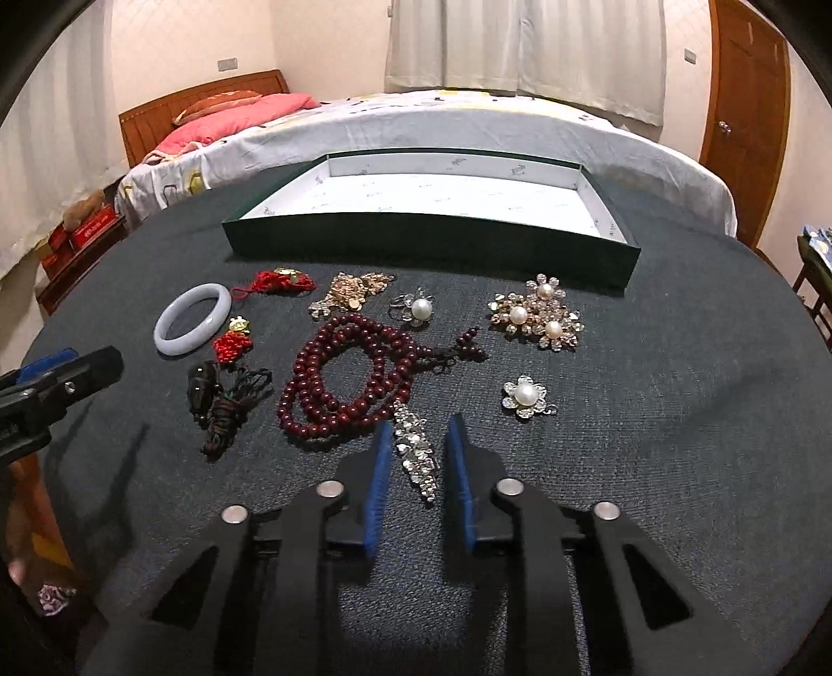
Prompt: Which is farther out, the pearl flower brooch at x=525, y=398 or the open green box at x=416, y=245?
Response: The open green box.

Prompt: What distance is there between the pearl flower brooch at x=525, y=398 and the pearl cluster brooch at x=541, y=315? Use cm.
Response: ~5 cm.

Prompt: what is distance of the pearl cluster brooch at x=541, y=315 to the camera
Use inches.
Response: ~6 in.

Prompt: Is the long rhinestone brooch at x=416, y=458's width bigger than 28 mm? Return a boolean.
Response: False

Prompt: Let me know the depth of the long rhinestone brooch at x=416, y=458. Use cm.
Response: ~12 cm.

